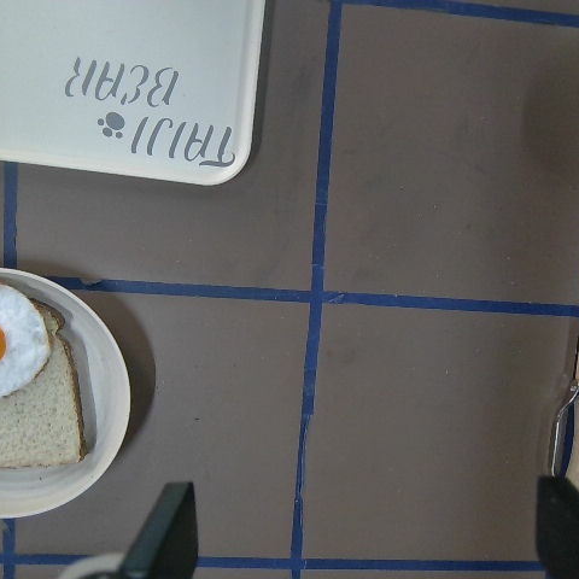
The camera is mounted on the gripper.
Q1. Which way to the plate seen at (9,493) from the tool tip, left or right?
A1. left

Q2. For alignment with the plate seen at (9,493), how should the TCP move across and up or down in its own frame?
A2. left 269 millimeters and down 136 millimeters

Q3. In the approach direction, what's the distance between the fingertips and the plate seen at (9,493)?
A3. about 285 millimeters

